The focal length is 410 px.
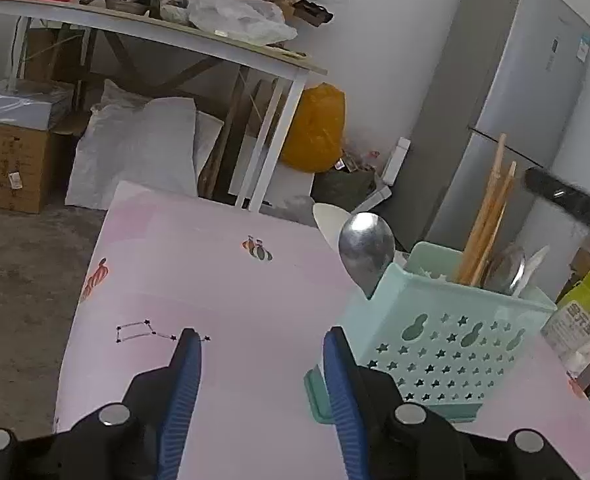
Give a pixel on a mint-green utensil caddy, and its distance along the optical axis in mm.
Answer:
[447, 347], 283 mm

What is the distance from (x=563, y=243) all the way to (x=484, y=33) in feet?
3.730

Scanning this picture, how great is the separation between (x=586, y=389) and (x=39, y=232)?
7.318ft

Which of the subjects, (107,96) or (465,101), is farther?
(465,101)

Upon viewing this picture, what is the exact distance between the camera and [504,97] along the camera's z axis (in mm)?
1671

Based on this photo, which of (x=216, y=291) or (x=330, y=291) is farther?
(x=330, y=291)

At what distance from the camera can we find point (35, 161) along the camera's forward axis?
3.556 feet

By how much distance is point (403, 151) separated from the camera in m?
2.145

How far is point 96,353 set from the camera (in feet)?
0.913

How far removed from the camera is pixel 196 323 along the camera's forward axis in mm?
341

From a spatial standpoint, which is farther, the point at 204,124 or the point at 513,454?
the point at 204,124

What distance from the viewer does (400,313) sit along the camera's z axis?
25.2cm

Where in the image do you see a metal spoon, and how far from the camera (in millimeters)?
(365, 245), 255 millimeters

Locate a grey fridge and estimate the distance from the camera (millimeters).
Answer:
(505, 111), 1705 millimeters

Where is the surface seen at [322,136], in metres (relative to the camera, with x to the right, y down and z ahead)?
(0.126, -0.462, 1.780)

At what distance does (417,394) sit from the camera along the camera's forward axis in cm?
30.5

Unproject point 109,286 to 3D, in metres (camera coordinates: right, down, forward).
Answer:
(-0.175, 0.044, 0.353)

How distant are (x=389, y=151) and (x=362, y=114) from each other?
0.910 feet

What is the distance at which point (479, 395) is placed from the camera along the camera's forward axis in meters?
0.333

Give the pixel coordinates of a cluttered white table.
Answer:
(130, 18)

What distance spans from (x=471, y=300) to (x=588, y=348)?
124.0 centimetres

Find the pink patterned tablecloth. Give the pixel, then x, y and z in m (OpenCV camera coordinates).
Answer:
(194, 283), at (-0.100, 0.044, 0.394)
